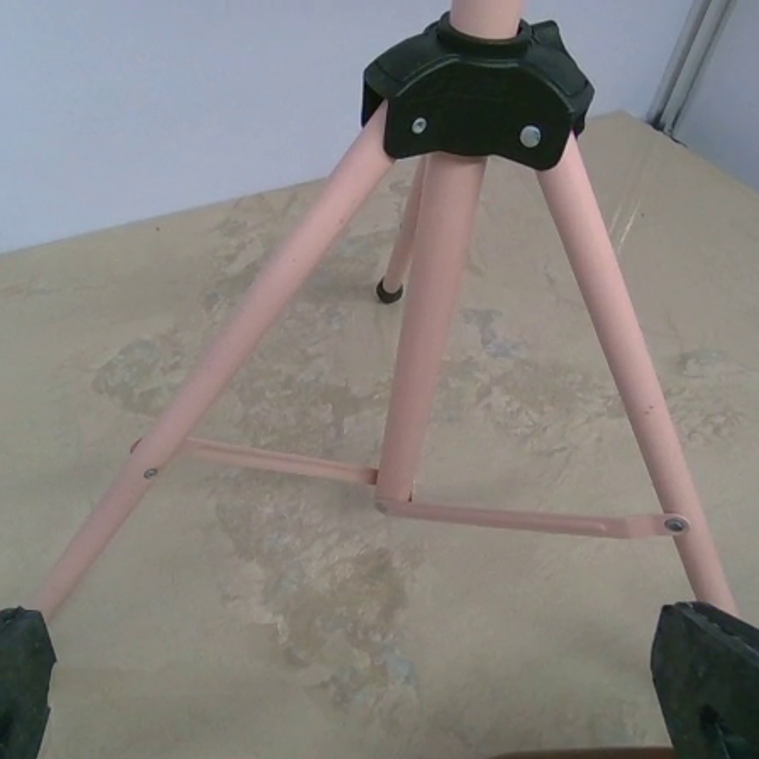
In the eye-in-hand camera, the up/down gap between the gripper's aim and the pink leg @ [571, 202] is 4 centimetres up.
The horizontal offset in the image from the tool tip to the pink stand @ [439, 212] is 3 centimetres right.
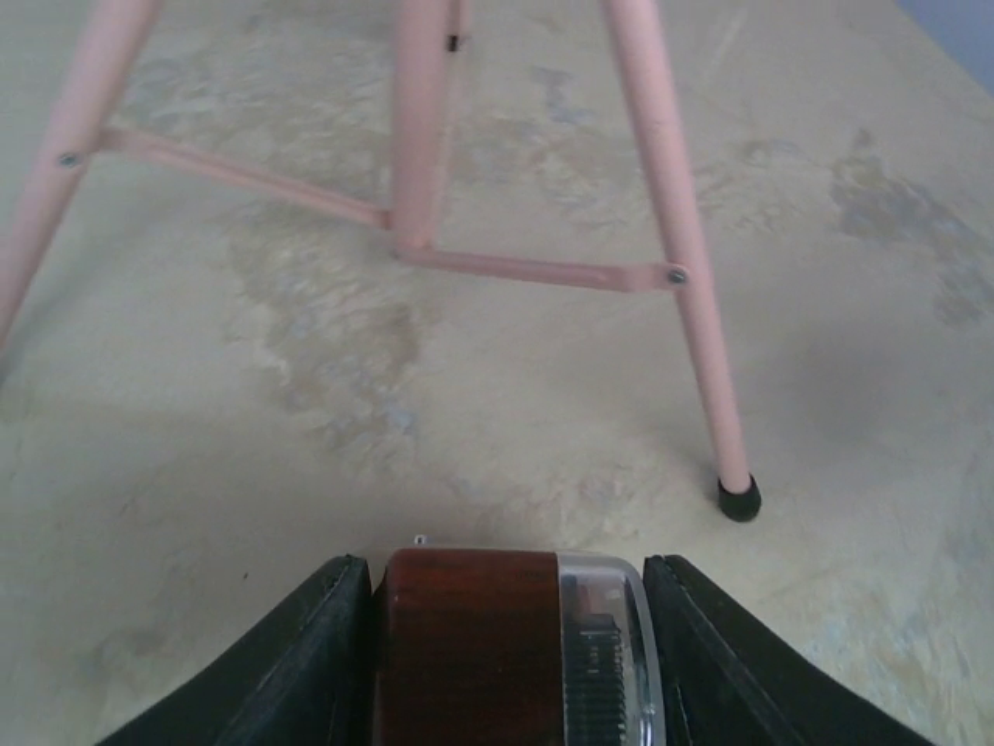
In the eye-in-hand camera, the up/down gap between the gripper's aim and the pink leg @ [118, 30] is 9 centimetres up.
The horizontal offset in the image from the tool tip to the pink leg @ [118, 30] is 10 centimetres left.
